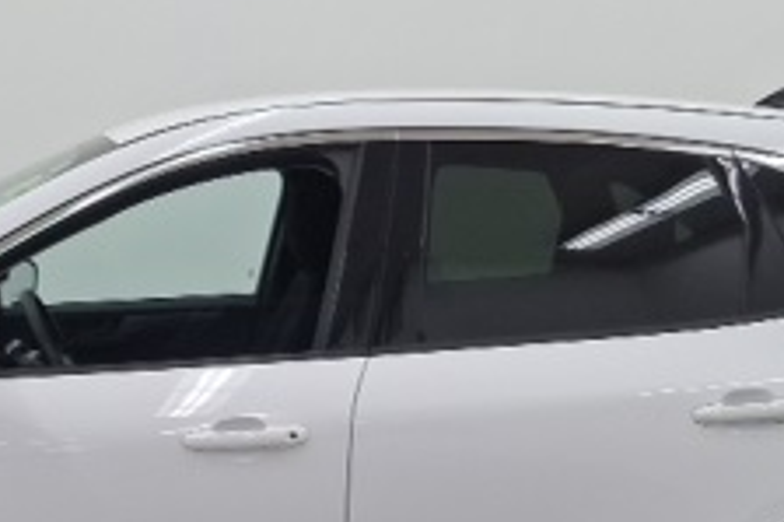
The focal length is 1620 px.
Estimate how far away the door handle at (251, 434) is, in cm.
318.9
